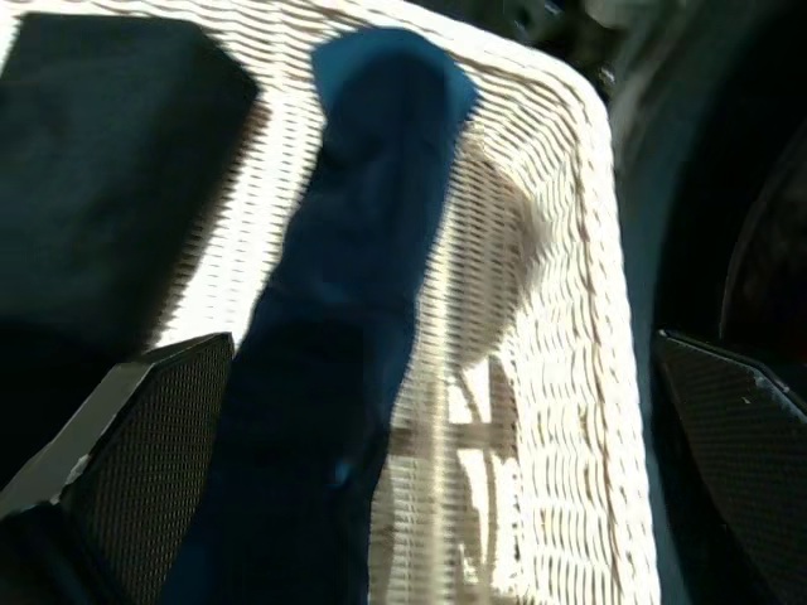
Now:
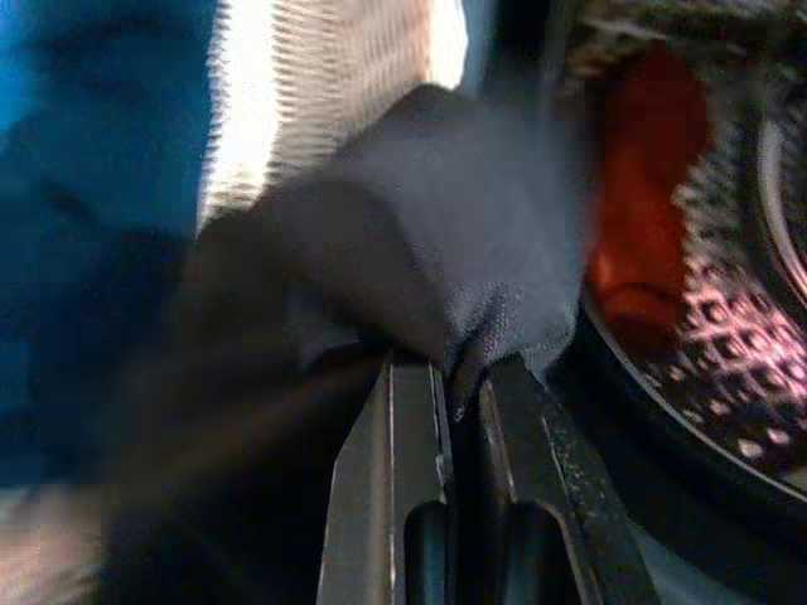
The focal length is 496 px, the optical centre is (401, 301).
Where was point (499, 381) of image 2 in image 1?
on the gripper
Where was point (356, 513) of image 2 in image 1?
on the gripper
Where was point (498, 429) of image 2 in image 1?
on the gripper
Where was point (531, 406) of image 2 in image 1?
on the gripper
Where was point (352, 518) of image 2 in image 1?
on the gripper
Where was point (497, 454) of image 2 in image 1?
on the gripper
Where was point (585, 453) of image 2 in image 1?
on the gripper
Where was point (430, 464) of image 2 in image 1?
on the gripper
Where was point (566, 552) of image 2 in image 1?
on the gripper
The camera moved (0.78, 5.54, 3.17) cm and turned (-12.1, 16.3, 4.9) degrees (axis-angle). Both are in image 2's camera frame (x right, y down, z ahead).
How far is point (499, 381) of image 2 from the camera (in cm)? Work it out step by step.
In image 1: it moves with the camera, so can't triangulate
Estimated depth ≈ 8.4 cm
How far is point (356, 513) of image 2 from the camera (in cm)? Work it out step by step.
In image 1: it moves with the camera, so can't triangulate
Estimated depth ≈ 6.2 cm
